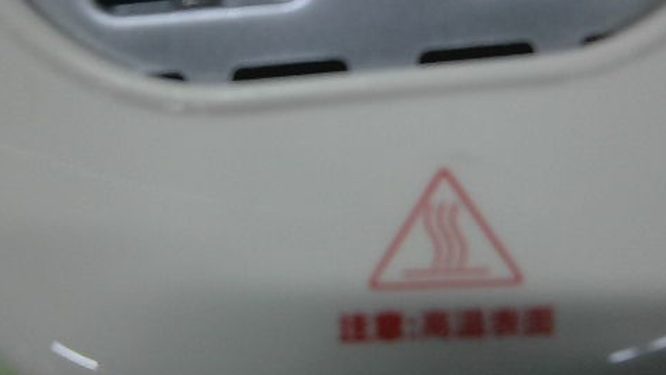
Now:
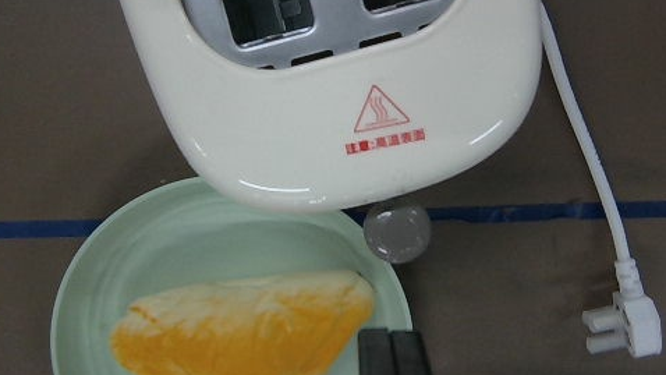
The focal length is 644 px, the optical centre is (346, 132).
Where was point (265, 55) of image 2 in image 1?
[167, 42]
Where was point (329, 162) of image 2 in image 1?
[290, 351]
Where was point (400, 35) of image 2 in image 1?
[531, 50]
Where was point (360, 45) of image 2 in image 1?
[422, 58]
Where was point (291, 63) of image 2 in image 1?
[234, 75]
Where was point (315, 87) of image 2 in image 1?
[286, 150]
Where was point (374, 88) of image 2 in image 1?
[442, 178]
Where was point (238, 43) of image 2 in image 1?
[101, 1]
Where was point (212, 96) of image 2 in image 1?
[4, 130]
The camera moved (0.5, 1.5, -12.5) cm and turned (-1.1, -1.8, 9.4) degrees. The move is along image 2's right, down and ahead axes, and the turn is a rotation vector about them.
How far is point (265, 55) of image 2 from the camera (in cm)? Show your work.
In image 1: (167, 42)
Lens distortion: small
Without the rotation = (167, 42) rotated by (1.1, 1.8, -9.4) degrees = (175, 59)
Disparity in x = 175 − 265 = -90 px
Pixels from centre = 175 − 346 = -171 px
Depth = (focal length × move right − pixels from centre × move ahead) / disparity = (644 × 0.5 − (-171) × (-12.5)) / (-90) = (322 − 2137.5) / (-90) = -1815.5 / (-90) = 20.2 cm
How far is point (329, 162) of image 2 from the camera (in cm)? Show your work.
In image 1: (290, 351)
Lens distortion: small
Without the rotation = (290, 351) rotated by (1.1, 1.8, -9.4) degrees = (346, 342)
Disparity in y = 342 − 162 = 180 px
Pixels from centre = 342 − 132 = 210 px
Depth = (focal length × move down − pixels from centre × move ahead) / disparity = (644 × 1.5 − 210 × (-12.5)) / 180 = (966 − (-2625)) / 180 = 3591 / 180 = 19.9 cm
